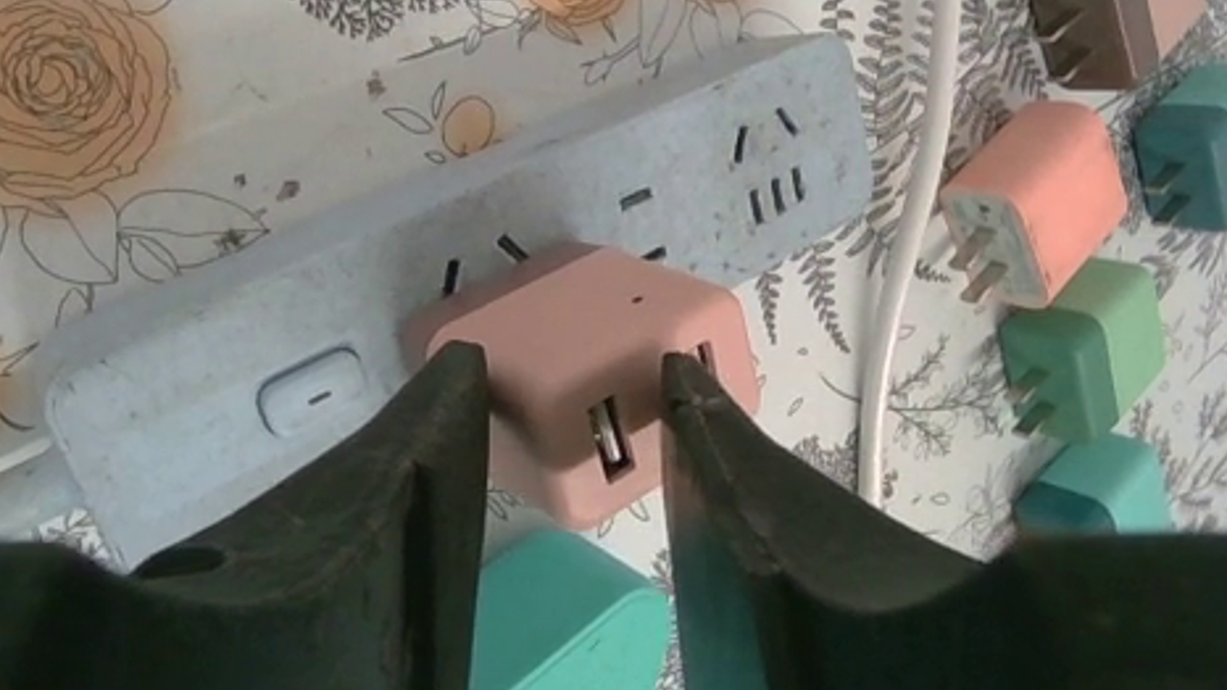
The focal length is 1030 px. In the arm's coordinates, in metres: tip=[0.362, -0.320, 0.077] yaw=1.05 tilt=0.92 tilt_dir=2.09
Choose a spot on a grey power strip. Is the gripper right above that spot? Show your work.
Grey power strip: pixel (211, 383)
Where the gripper would land: (570, 369)
Error right in the picture ≈ -0.040 m
Error up in the picture ≈ -0.006 m
Picture right, in the arm's axes = (cos(yaw), sin(yaw)) = (cos(1.05), sin(1.05)) = (0.498, 0.867)
Picture up, in the arm's axes = (-sin(yaw), cos(yaw)) = (-0.867, 0.498)
Move = error right * picture right + error up * picture up = -0.040 * (0.498, 0.867) + (-0.006) * (-0.867, 0.498) = (-0.015, -0.038) m
New position = tip + move = (0.362, -0.320) + (-0.015, -0.038) = (0.347, -0.358) m
Length of the move = sqrt((-0.015)^2 + (-0.038)^2) = 0.041 m
Lined up (within 0.02 m)? 0.041 >= 0.02, so no
